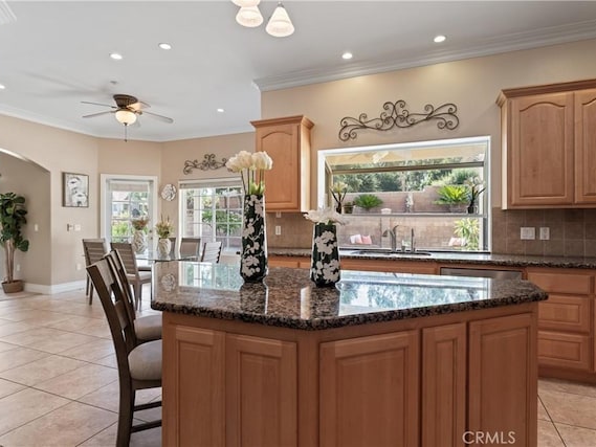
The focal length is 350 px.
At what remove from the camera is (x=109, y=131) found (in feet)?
21.4

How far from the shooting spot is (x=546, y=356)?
284 cm

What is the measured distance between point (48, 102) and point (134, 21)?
2969mm

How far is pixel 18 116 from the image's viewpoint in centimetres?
538

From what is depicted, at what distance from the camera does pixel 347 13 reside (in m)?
2.89

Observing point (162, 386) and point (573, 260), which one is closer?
point (162, 386)

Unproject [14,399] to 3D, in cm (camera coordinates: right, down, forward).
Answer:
(-205, 127, 248)

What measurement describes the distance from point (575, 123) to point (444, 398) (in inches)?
111

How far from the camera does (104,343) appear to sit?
3591 mm

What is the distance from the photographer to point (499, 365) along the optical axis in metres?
1.46

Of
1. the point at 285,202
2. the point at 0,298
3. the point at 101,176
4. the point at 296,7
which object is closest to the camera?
the point at 296,7

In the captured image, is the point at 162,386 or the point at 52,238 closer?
the point at 162,386

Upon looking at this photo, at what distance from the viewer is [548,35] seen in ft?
10.5

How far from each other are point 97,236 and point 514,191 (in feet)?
22.3

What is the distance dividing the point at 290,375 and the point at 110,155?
6838mm

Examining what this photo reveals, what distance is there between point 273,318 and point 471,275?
2397 millimetres

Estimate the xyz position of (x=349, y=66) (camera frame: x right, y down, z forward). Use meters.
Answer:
(0.56, -1.73, 3.83)

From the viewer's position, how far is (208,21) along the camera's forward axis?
2982mm

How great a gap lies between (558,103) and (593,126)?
322 mm

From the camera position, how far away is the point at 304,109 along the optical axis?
4130 mm

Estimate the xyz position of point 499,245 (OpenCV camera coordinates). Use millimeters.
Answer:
(1979, 217, 3458)

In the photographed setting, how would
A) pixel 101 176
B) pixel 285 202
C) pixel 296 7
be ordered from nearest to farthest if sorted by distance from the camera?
pixel 296 7 → pixel 285 202 → pixel 101 176

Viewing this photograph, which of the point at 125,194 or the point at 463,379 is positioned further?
the point at 125,194
